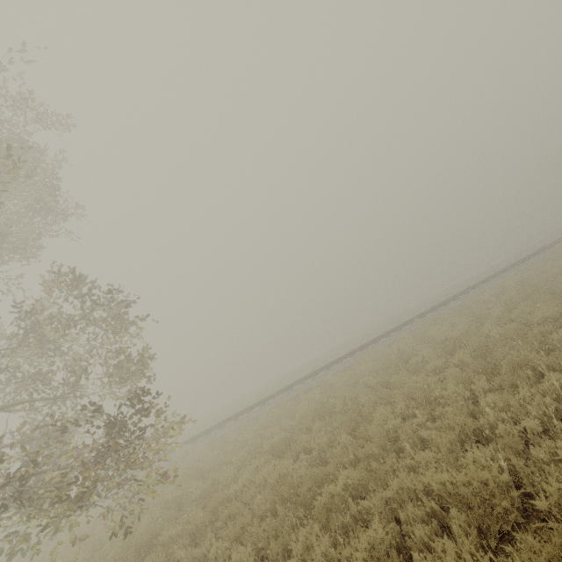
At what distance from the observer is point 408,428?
617cm

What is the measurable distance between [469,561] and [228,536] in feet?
16.2

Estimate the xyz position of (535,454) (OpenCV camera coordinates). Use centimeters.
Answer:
(369, 251, 407)

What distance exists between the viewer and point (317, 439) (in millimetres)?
7785

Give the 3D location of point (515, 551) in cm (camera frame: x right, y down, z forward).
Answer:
(247, 285, 296)

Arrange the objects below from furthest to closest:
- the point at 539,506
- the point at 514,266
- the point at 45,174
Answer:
the point at 514,266
the point at 45,174
the point at 539,506

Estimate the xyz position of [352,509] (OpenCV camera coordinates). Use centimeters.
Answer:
(118, 377, 462)

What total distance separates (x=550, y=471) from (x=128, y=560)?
9642 millimetres

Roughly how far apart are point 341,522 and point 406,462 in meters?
1.66

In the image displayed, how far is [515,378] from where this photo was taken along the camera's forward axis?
19.2 feet

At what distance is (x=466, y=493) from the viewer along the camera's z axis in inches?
141

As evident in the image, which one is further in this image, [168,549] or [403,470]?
[168,549]

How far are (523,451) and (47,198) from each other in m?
15.3

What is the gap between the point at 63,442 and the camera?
6.77m

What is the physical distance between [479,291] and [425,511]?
21.3 meters

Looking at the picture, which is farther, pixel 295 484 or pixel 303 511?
pixel 295 484

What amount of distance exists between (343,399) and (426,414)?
3679 mm

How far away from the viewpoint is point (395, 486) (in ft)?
14.5

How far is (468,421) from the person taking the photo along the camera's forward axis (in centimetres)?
511

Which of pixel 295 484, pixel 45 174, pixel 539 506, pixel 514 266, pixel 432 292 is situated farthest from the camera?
pixel 432 292

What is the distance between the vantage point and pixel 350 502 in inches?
195

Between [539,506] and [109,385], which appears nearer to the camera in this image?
[539,506]
